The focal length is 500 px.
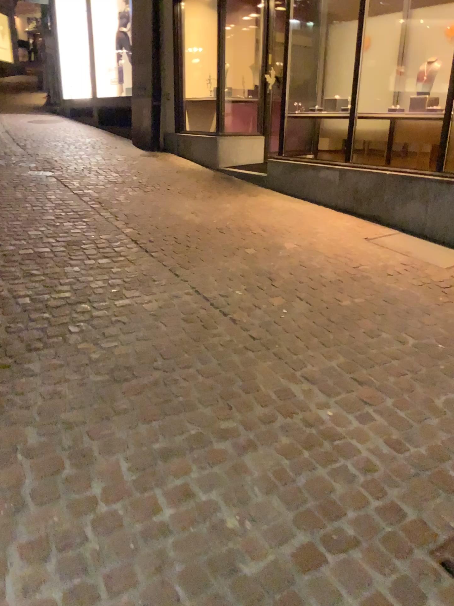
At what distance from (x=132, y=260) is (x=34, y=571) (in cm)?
249

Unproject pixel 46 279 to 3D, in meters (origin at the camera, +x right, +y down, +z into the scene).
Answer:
(-1.14, -0.15, 3.19)

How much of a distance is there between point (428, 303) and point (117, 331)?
1.97 metres

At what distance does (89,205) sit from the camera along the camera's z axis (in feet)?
15.9

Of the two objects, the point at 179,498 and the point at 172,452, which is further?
the point at 172,452

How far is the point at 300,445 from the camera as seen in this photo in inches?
75.9

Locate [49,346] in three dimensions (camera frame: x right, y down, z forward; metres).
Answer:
(-0.86, 0.21, 2.44)

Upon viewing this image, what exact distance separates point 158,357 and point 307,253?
6.52 ft

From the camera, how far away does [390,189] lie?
4.94 m

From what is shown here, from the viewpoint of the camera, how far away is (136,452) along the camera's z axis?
1.83 m

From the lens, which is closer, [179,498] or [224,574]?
[224,574]

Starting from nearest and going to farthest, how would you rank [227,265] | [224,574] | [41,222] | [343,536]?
[224,574]
[343,536]
[227,265]
[41,222]

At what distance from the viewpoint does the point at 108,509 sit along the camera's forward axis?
62.5 inches

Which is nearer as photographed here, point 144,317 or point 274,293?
point 144,317

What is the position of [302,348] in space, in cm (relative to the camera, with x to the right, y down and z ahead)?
(40, 24, 263)

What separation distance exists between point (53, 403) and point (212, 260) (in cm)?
195

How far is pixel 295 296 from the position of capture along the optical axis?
324 centimetres

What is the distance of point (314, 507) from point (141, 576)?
60 centimetres

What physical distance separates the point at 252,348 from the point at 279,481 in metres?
0.93

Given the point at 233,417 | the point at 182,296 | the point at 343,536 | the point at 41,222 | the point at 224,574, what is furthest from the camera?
the point at 41,222

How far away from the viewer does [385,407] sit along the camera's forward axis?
219 cm

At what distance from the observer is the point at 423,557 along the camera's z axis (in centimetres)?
154

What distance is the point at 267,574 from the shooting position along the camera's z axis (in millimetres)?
1413
